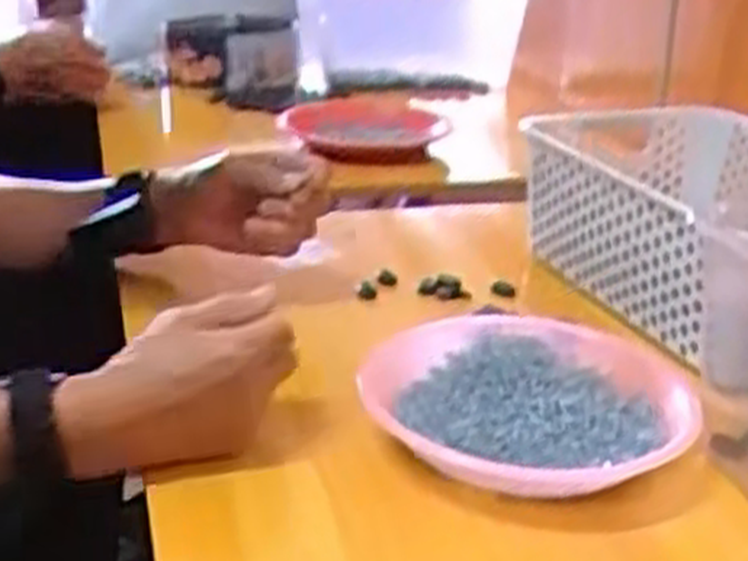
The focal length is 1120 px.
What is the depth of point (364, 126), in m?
1.254
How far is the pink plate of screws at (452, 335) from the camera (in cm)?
68.0
